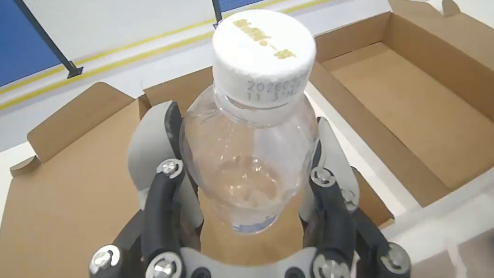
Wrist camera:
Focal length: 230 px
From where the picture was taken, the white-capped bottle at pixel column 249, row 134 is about 0.095 m away.
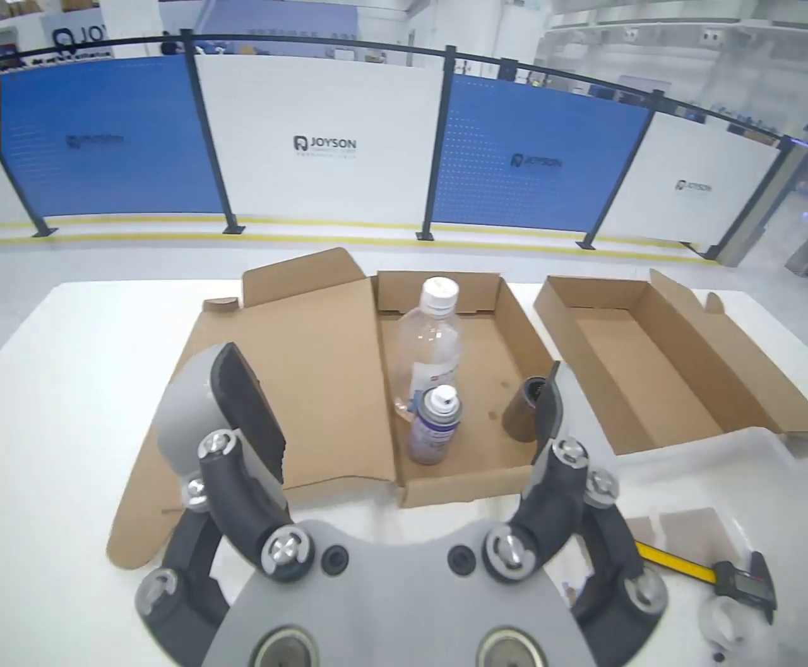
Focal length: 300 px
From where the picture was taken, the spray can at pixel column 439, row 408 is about 0.268 m away.
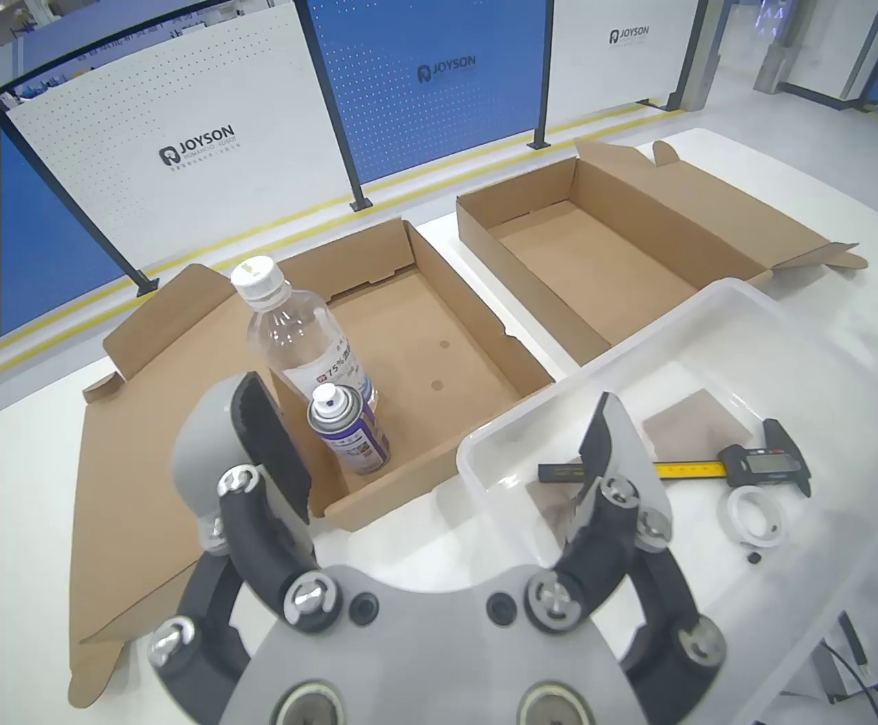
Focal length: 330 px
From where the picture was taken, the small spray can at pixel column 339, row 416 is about 0.237 m away.
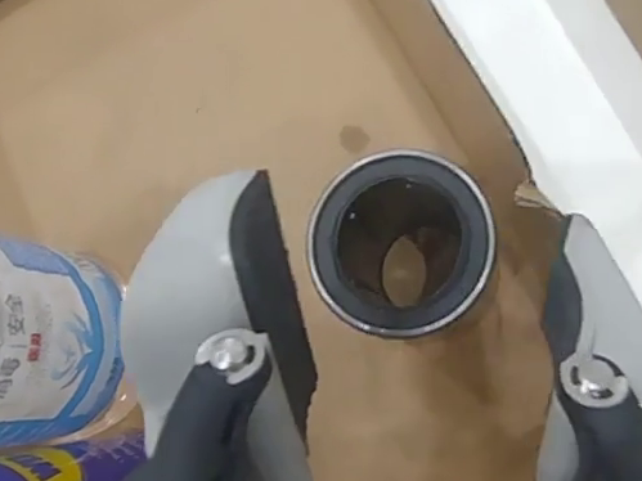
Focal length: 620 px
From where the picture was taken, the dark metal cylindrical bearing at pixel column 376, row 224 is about 0.193 m away.
